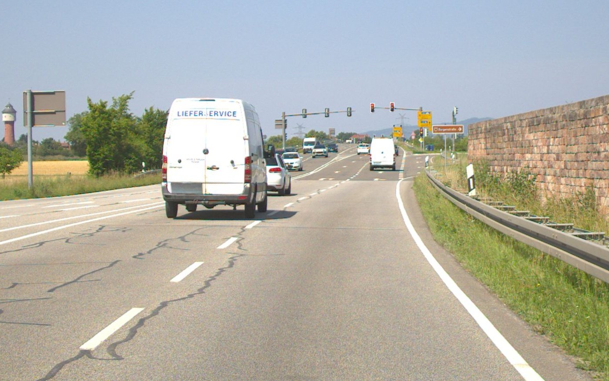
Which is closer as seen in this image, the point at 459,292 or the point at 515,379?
the point at 515,379

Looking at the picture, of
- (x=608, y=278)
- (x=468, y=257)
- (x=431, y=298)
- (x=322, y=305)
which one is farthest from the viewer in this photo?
(x=468, y=257)

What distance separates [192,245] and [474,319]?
35.0ft

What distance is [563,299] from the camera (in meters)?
13.5

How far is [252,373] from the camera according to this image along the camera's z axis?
34.2ft

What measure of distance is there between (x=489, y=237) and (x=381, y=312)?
871 cm

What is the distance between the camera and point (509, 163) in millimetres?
39572

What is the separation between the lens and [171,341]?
12.2 m

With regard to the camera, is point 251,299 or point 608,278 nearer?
point 608,278

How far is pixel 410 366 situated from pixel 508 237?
35.7 feet

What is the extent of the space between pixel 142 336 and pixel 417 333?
2331 mm

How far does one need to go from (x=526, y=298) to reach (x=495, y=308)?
0.42 m

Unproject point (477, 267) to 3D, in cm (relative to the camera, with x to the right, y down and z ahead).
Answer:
(230, 102, 2006)

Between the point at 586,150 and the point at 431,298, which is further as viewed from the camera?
the point at 586,150

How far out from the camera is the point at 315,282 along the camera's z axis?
17537 mm

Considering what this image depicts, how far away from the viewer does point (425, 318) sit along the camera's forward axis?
1392 cm

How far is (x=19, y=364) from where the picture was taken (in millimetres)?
10790

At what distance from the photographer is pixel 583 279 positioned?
15172mm

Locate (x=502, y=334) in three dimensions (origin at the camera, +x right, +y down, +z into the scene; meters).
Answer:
(1.67, 1.21, 12.69)

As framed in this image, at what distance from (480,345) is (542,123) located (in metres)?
22.1

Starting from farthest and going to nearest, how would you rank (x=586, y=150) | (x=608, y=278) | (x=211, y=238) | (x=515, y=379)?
(x=586, y=150) → (x=211, y=238) → (x=608, y=278) → (x=515, y=379)

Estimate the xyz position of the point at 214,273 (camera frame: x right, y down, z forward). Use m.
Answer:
(-1.12, 1.02, 18.67)

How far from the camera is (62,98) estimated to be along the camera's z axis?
257 ft
